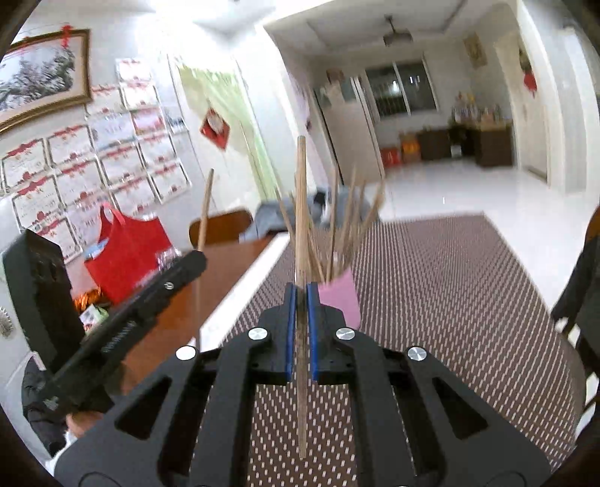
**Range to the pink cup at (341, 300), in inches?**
The camera is 11.7 inches from the pink cup at (341, 300).

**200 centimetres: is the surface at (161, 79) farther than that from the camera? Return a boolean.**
false

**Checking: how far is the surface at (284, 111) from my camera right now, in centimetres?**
Approximately 193.7 centimetres.

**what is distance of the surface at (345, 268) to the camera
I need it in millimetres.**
281 millimetres.

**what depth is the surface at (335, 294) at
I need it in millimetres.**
Looks like 285 millimetres.

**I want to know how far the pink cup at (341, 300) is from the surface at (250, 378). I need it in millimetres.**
250 millimetres or so.

